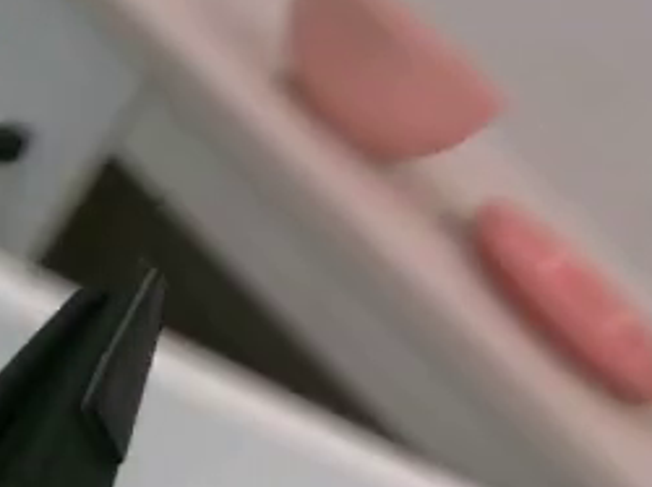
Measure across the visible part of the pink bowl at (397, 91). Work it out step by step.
Actual size ≈ 12.0 cm
Endpoints: (295, 3), (455, 141)
Size in pixels = √((455 - 295)² + (141 - 3)²) = 211 px
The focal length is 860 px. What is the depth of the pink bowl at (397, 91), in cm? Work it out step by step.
Depth = focal length · actual size / size in pixels = 860 · 12.0 / 211 = 48.9 cm
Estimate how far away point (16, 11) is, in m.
0.453
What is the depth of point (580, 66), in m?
0.952
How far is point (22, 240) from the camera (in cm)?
47.4
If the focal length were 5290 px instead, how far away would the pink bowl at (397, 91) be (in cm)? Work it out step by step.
Depth = focal length · actual size / size in pixels = 5290 · 12.0 / 211 = 300.9 cm
